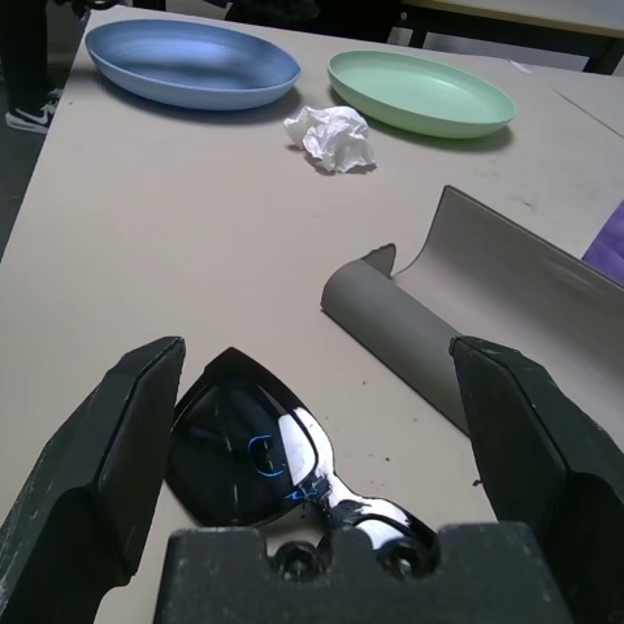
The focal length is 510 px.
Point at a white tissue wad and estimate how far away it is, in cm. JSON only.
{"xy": [333, 133], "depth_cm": 36.7}
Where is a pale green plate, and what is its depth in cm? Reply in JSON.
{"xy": [415, 94], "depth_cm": 53.3}
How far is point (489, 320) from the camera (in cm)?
27.4
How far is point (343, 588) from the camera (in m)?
0.06
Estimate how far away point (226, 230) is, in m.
0.30
